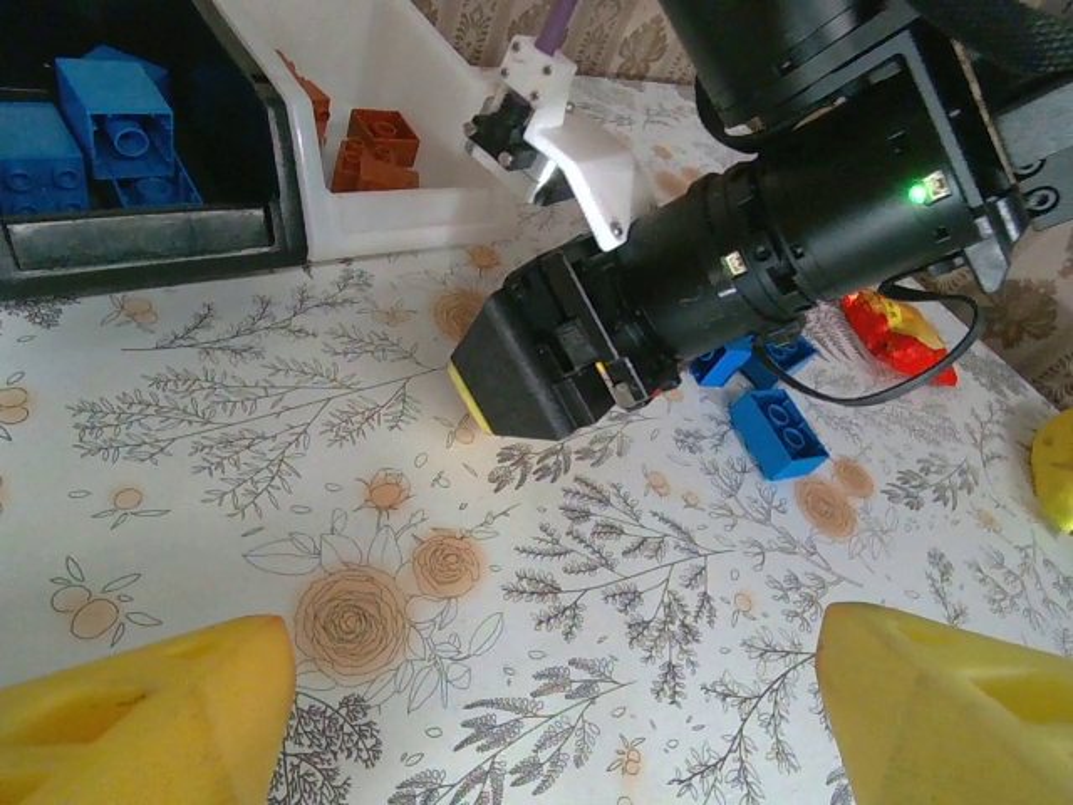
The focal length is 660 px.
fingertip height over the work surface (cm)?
I'd estimate 14.5 cm.
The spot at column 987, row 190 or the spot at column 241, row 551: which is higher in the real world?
It's the spot at column 987, row 190.
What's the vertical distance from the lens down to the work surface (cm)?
It's 23.1 cm up.
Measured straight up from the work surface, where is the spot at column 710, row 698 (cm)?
It's 0.0 cm up.
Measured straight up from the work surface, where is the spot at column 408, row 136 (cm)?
It's 2.4 cm up.
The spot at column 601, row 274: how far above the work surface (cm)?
Its height is 10.6 cm.
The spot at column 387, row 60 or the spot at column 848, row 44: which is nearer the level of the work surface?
It's the spot at column 387, row 60.
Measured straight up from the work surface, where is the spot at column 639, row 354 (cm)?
It's 9.2 cm up.
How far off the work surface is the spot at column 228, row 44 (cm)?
Its height is 7.8 cm.
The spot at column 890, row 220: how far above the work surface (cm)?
Its height is 17.1 cm.
